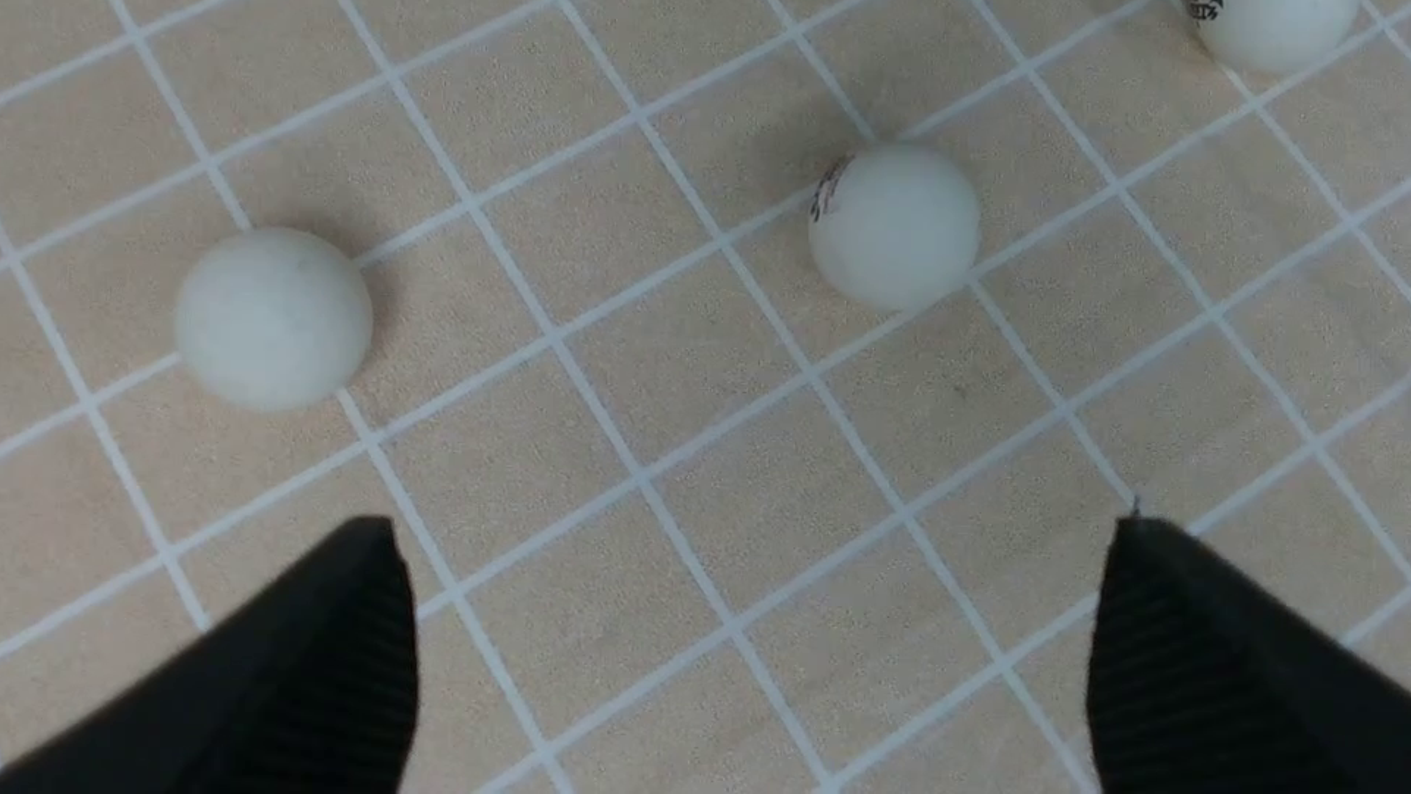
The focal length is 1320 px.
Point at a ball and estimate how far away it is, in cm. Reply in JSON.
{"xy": [276, 300], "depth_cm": 27.1}
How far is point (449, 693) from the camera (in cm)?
28.4
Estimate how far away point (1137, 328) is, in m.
0.327
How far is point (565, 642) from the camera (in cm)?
29.0
